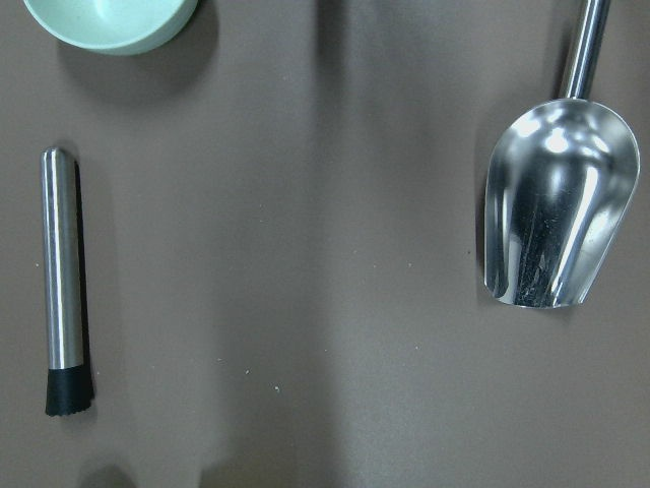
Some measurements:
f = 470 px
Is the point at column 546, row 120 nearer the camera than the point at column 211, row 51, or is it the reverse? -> Going with the point at column 546, row 120.
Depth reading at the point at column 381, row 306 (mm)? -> 361 millimeters or so.
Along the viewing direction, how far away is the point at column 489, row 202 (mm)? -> It's roughly 329 millimeters from the lens.
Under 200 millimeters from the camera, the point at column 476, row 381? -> No
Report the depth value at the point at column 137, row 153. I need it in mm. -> Estimated at 378 millimeters.
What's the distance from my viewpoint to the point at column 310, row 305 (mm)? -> 366 millimeters or so.
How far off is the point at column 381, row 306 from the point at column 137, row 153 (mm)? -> It's about 229 millimeters.
